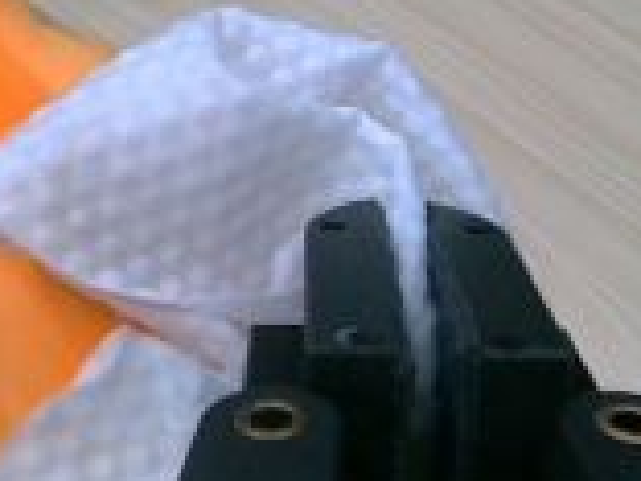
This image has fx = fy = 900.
Prompt: Please tell me the depth of point 474,351 as seen from the camera.
a. 50 mm b. 74 mm c. 110 mm
Response: b

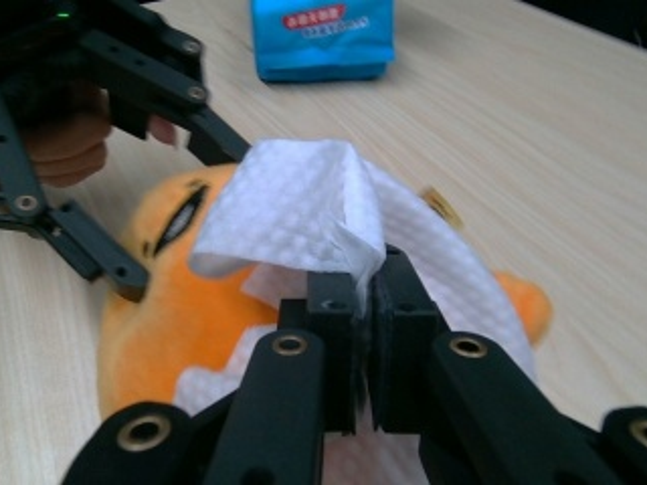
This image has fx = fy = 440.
Prompt: Please tell me the depth of point 3,209 as seen from the camera.
a. 135 mm b. 204 mm
Response: a

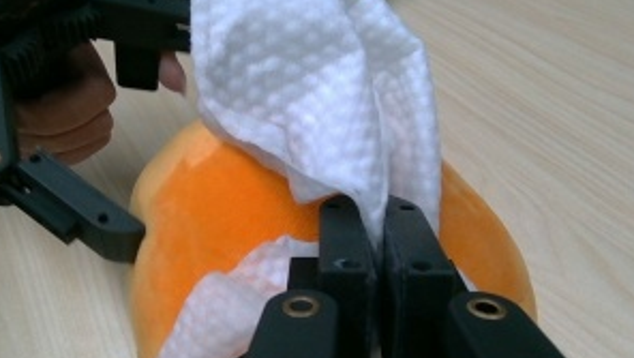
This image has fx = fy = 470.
Prompt: Please tell me the depth of point 26,339 as seen from the camera.
a. 900 mm b. 99 mm c. 432 mm d. 207 mm
Response: d

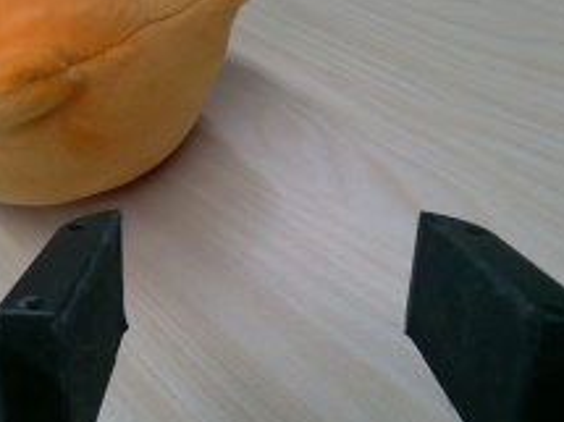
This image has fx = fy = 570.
Prompt: Please tell me the depth of point 415,161 as seen from the camera.
a. 114 mm b. 231 mm
Response: b

